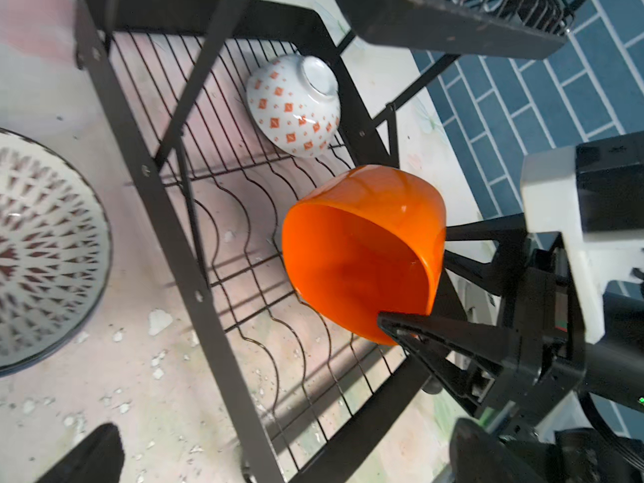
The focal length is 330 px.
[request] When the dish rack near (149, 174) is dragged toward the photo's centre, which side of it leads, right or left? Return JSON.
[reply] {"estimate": "right"}
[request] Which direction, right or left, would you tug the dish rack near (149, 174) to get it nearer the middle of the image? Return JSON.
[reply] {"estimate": "right"}
